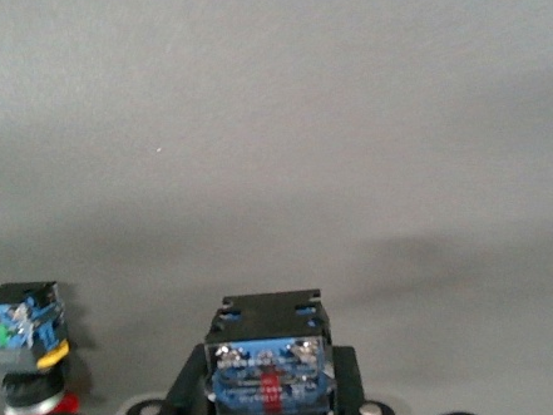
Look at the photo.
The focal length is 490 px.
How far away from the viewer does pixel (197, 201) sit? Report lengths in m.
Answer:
0.245 m.
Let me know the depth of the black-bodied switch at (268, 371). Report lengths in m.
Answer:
0.141 m.
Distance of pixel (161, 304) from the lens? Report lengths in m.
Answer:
0.265 m.
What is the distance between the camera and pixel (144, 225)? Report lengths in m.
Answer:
0.253 m.
